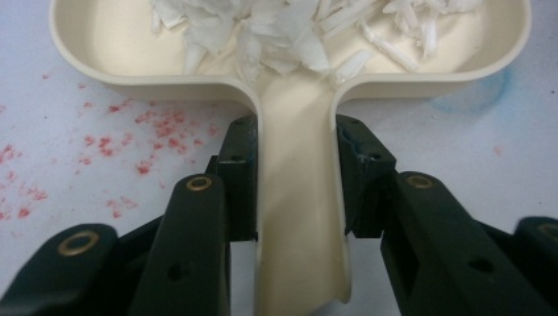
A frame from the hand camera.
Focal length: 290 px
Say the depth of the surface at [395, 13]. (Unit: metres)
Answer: The surface at [395, 13] sits about 0.11 m away.
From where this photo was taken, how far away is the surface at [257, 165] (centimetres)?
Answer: 8 cm or so.
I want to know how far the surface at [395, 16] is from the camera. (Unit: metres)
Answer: About 0.11 m.
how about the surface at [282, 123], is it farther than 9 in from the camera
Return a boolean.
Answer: False
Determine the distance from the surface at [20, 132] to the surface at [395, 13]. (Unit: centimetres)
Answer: About 17 cm.
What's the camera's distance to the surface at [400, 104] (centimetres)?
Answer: The depth is 12 cm.
